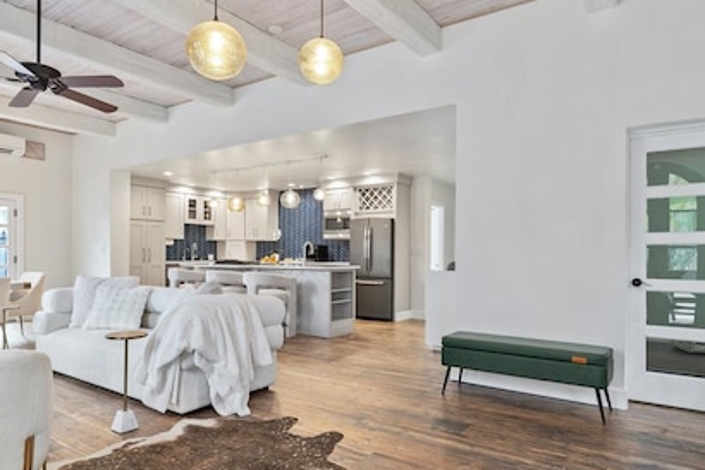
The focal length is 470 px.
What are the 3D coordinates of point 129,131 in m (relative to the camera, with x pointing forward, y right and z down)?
(8.02, -3.71, -1.70)

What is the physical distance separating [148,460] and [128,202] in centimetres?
684

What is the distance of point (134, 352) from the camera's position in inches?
148

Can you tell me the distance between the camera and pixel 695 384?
3.51 meters

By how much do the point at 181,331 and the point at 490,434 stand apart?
2.30 meters

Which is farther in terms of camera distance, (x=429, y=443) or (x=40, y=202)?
(x=40, y=202)

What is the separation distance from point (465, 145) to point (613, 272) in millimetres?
1699

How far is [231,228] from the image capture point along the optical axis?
10.6m

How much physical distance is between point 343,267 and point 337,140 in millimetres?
2183

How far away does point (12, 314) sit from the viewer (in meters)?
6.05

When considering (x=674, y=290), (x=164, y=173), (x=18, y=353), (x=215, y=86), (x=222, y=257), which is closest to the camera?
(x=18, y=353)

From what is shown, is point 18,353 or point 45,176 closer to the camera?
point 18,353

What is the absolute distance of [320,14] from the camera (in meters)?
4.41

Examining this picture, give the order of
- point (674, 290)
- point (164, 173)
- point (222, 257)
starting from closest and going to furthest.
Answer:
point (674, 290)
point (164, 173)
point (222, 257)

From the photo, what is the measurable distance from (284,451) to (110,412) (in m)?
1.58

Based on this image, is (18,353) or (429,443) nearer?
(18,353)

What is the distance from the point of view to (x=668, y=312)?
12.1ft

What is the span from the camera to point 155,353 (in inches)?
138

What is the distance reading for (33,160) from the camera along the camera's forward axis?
333 inches

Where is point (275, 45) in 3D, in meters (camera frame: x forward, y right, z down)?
(5.05, -0.80, -1.96)

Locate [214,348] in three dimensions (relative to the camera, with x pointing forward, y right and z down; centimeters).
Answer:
(352, -104, 86)

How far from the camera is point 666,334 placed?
144 inches

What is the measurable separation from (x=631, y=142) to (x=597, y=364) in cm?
182
